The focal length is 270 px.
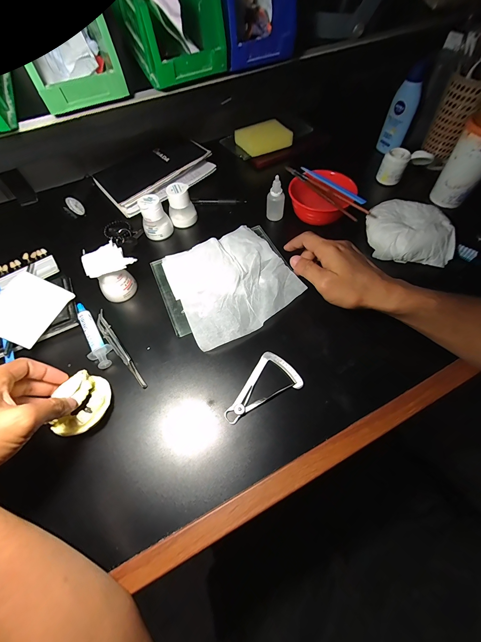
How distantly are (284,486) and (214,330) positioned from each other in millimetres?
198

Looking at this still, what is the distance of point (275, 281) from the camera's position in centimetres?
38.9

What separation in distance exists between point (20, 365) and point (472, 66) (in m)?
0.81

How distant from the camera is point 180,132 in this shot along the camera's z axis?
0.59m

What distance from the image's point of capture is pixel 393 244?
1.307 ft

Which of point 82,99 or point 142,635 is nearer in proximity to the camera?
point 142,635

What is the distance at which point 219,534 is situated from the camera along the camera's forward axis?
25.5cm

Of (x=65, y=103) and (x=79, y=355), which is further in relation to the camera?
(x=79, y=355)

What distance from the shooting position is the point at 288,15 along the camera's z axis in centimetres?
35.7

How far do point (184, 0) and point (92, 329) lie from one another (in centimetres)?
47.2

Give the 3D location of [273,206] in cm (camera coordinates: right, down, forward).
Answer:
(5.9, -20.3, 47.0)

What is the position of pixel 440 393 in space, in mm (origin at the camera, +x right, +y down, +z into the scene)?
(234, 85, 311)

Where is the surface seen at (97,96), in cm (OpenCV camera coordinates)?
(-18.1, -28.2, 33.4)

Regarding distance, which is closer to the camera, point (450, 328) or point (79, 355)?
point (450, 328)

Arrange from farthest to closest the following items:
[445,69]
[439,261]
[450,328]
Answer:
[445,69], [439,261], [450,328]

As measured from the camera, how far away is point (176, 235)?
0.51 m

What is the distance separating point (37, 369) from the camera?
0.29 meters

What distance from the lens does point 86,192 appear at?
554 mm

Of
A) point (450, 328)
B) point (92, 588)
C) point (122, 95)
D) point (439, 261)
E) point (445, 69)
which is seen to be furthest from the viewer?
point (445, 69)

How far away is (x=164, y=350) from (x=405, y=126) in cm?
61.4

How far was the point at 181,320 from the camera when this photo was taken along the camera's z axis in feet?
1.24

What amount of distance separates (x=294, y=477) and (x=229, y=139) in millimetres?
679

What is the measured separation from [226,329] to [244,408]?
0.11m
